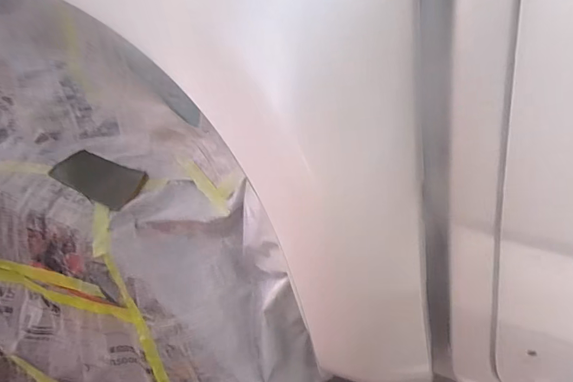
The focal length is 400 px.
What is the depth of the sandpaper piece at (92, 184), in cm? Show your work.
Edge pixels: (62, 160), (137, 196)
Actual size ≈ 11.3 cm
Size in pixels = √((137 - 62)² + (196 - 160)²) = 83 px
Depth = focal length × actual size / size in pixels = 400 × 11.3 / 83 = 54.5 cm
